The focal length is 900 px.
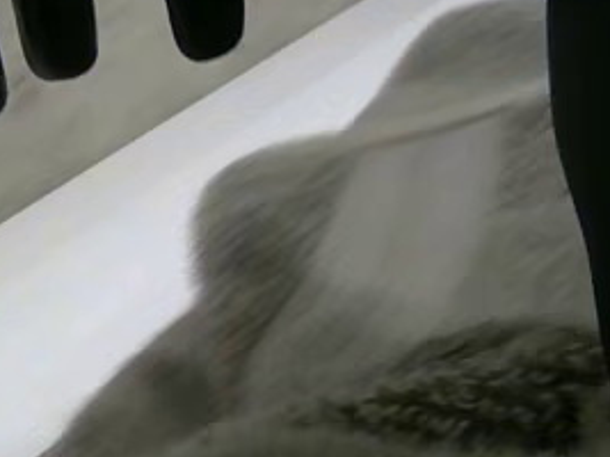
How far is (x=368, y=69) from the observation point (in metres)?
0.610

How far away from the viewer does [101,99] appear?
0.664 meters

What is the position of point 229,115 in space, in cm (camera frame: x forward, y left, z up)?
(63.3, 5.3, 7.8)

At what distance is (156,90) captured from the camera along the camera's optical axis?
694 millimetres

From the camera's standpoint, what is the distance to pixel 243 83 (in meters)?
0.705

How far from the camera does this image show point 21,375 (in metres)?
0.374

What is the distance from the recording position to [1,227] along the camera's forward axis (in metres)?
0.601

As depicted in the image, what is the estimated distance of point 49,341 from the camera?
0.397m

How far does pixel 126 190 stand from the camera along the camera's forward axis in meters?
0.565

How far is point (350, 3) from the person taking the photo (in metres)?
0.825
